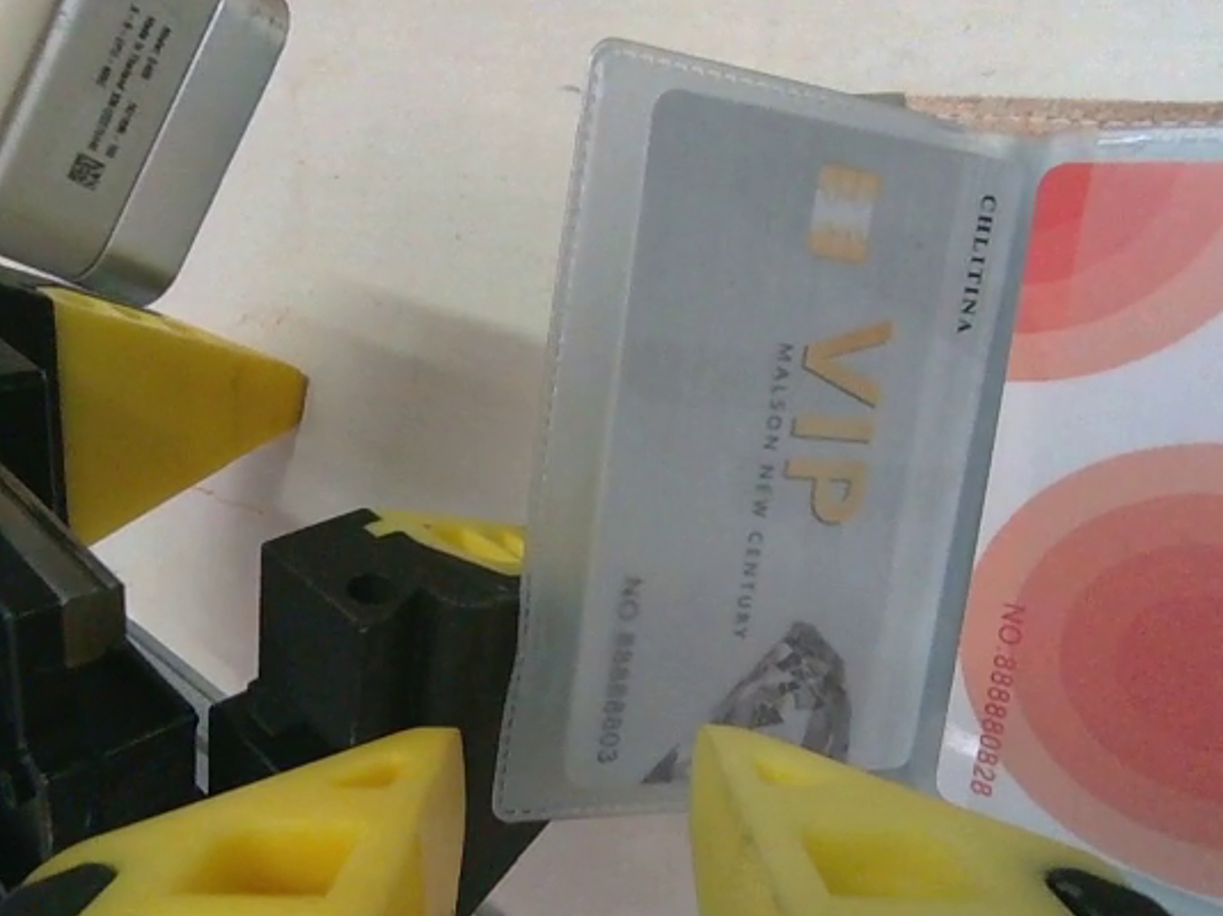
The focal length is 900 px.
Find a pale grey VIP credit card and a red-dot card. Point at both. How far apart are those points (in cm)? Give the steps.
Pale grey VIP credit card: pixel (782, 301), depth ≈ 10.7 cm
Red-dot card: pixel (1127, 708), depth ≈ 11.0 cm
Gap in the image plane ≈ 6.6 cm
Depth gap = 11.0 - 10.7 = 0.3 cm
Total distance = √(gap in the image plane² + depth gap²) = √(6.6² + 0.3²) = 6.6 cm
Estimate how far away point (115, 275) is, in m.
0.106
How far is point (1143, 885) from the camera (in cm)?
11.2
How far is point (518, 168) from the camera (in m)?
0.177
